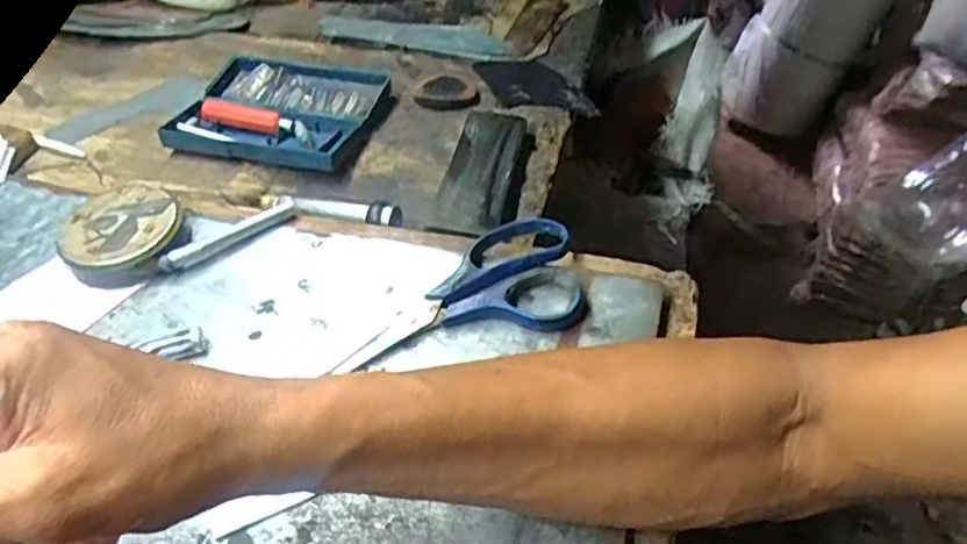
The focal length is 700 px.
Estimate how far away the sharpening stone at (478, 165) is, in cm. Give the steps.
Edge pixels: (496, 112), (462, 233)
Physical size ≈ 9.8 cm
Size in the image = √((496 - 462)² + (233 - 112)²) = 126 px
Depth = focal length × physical size / size in the image = 700 × 9.8 / 126 = 54.4 cm
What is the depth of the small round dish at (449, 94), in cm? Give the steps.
Edge pixels: (411, 92), (479, 92)
Physical size ≈ 6.1 cm
Size in the image = 479 - 411 = 68 px
Depth = focal length × physical size / size in the image = 700 × 6.1 / 68 = 62.8 cm
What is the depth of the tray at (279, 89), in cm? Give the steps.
Edge pixels: (158, 136), (389, 77)
Physical size ≈ 20.4 cm
Size in the image = √((389 - 158)² + (136 - 77)²) = 238 px
Depth = focal length × physical size / size in the image = 700 × 20.4 / 238 = 60.0 cm
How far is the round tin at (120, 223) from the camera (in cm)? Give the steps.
Edge pixels: (58, 254), (181, 205)
Physical size ≈ 8.8 cm
Size in the image = √((181 - 58)² + (254 - 205)²) = 132 px
Depth = focal length × physical size / size in the image = 700 × 8.8 / 132 = 46.7 cm
